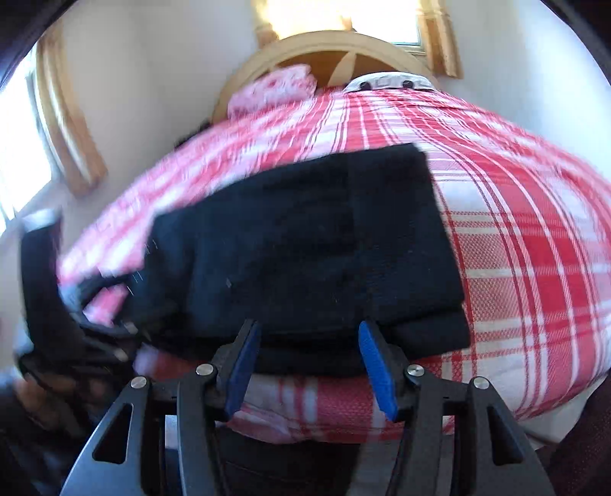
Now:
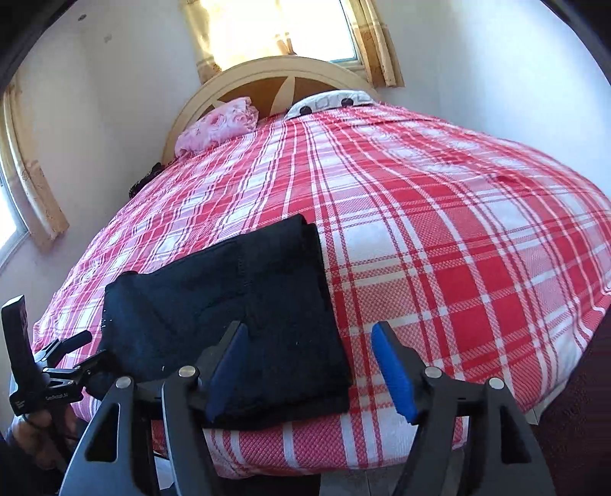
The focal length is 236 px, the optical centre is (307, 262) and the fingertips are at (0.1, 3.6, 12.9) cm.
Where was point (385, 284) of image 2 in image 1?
[483, 236]
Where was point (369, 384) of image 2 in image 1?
[471, 331]
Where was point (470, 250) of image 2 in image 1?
[548, 225]
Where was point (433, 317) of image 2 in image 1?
[523, 275]
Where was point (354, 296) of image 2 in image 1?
[456, 241]
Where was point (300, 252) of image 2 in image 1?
[417, 175]
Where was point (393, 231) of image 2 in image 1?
[484, 193]
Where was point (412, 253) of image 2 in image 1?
[502, 215]
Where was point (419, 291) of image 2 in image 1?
[511, 249]
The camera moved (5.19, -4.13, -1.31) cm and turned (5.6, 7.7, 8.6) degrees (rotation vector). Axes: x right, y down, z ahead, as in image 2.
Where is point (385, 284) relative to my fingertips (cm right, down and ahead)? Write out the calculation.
In image 1: (483, 236)
Lens distortion: too large to triangulate
Depth ≈ 17.9 cm
Right of the camera ≈ 6.2 cm
Down from the camera ≈ 1.8 cm
Offset = (right, down, depth) − fingertips = (6.2, 1.8, 17.9) − (0.1, 3.6, 12.9) = (6.1, -1.8, 5.0) cm
Between the fingers? no
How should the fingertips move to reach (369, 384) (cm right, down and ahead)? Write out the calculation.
In image 1: (471, 331)
Lens distortion: too large to triangulate
Depth ≈ 14.0 cm
Right of the camera ≈ 4.2 cm
Down from the camera ≈ 8.3 cm
Offset = (right, down, depth) − fingertips = (4.2, 8.3, 14.0) − (0.1, 3.6, 12.9) = (4.1, 4.7, 1.1) cm
Between the fingers? no
